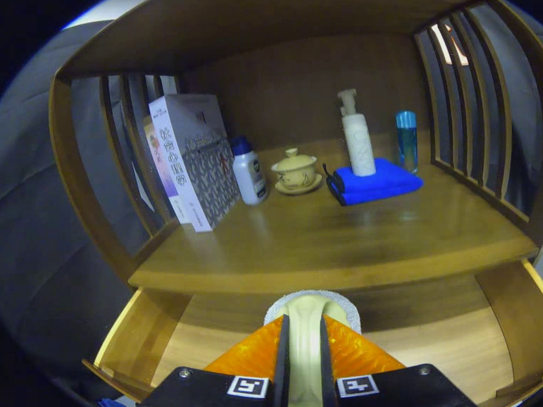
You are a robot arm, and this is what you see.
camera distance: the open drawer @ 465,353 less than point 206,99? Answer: yes
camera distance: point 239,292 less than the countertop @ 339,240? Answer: yes
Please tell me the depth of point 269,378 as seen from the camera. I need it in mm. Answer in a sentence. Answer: Along the camera's viewing axis, point 269,378 is 64 mm out.
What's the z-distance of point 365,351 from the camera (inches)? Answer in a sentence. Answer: Along the camera's viewing axis, point 365,351 is 3.0 in out.
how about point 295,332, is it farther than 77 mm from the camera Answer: yes
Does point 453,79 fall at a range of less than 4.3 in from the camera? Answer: no
